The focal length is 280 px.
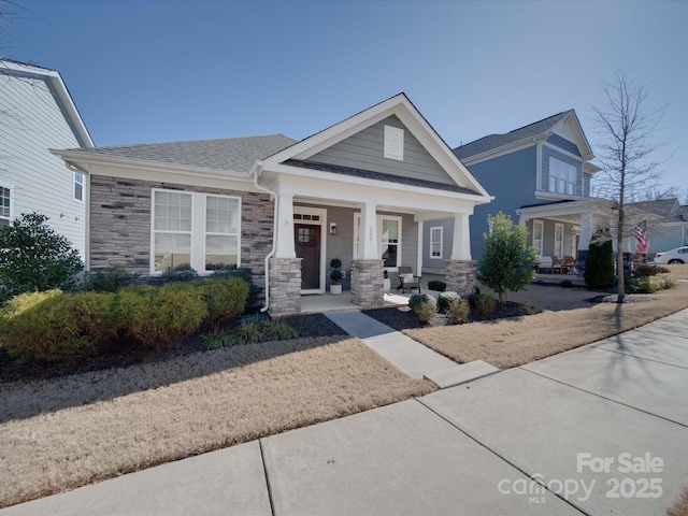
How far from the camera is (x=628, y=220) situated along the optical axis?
31.8 feet

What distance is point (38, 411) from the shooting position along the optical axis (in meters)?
3.10

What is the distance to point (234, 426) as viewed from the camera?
2799 mm

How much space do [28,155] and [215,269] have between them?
813 centimetres

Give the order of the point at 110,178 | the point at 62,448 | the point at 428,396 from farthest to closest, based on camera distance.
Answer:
the point at 110,178
the point at 428,396
the point at 62,448

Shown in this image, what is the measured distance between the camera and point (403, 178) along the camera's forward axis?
857cm

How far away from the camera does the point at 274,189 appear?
7.36m

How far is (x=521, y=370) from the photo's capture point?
420cm

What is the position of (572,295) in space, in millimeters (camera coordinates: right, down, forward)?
(8821, 1432, 10953)

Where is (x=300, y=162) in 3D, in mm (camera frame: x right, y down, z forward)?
(-1106, -2417, 7207)

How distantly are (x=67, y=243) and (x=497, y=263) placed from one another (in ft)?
36.3

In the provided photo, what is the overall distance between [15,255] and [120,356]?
2.97 metres

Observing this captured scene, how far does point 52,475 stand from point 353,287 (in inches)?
263

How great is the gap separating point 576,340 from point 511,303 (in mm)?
3480

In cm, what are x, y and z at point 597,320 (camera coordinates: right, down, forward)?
(609, 151, 682)

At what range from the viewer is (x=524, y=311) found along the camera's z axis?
804 centimetres

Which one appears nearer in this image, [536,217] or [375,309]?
[375,309]

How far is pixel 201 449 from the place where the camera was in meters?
2.49

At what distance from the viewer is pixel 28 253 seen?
17.6 ft

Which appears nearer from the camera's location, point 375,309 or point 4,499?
point 4,499

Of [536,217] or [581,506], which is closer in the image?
[581,506]

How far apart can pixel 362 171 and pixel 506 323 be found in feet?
17.8

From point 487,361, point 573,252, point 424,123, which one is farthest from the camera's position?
point 573,252
